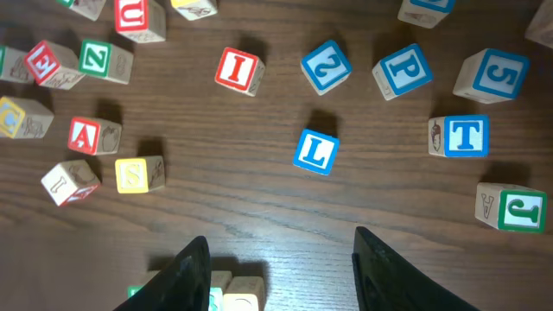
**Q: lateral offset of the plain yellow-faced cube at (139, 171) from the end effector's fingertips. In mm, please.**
It comes to 118 millimeters to the left.

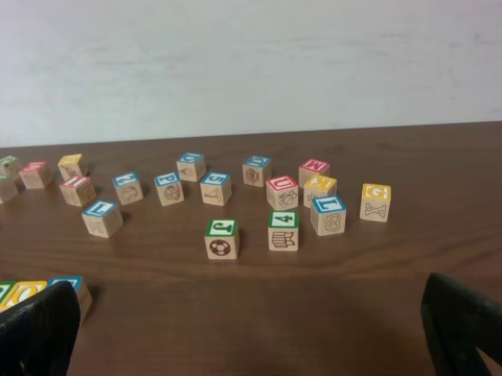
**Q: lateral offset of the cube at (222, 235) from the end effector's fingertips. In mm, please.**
It comes to 22 millimeters to the left.

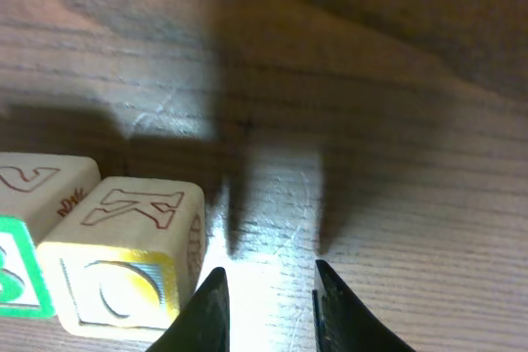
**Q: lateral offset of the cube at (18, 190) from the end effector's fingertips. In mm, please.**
It comes to 56 millimeters to the left.

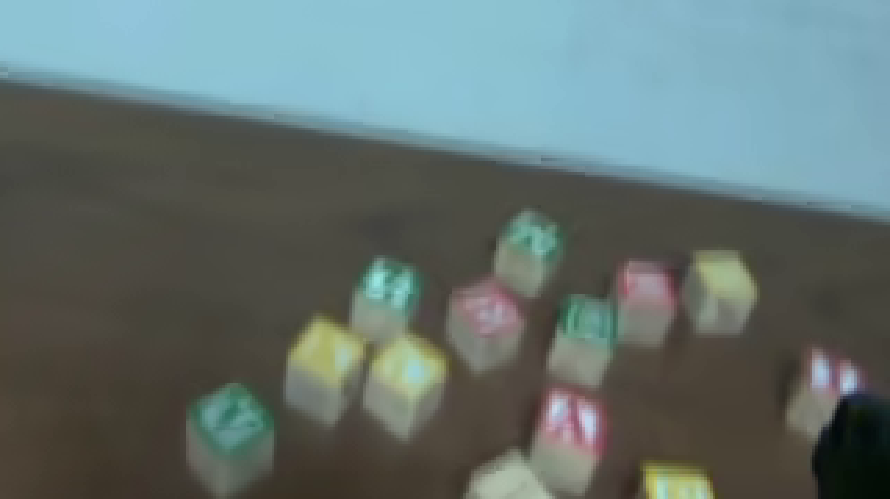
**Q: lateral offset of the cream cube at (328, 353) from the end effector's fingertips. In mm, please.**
It comes to 20 millimeters to the left.

